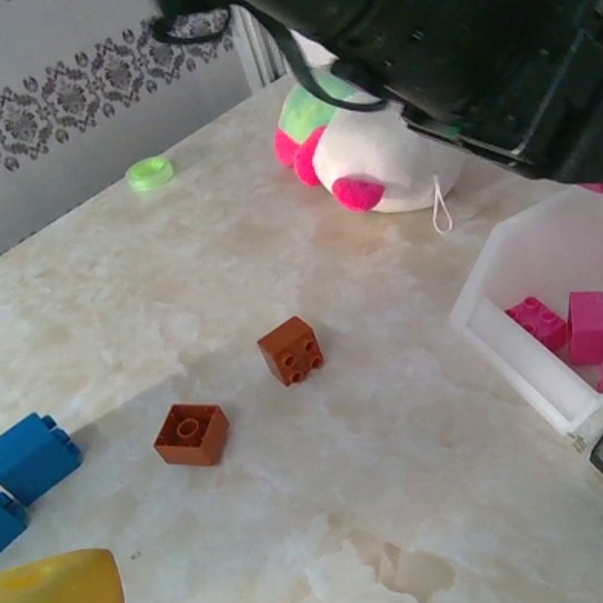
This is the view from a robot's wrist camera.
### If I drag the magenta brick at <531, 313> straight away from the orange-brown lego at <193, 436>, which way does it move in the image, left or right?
right

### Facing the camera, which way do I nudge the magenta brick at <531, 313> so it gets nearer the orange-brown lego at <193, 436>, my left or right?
right

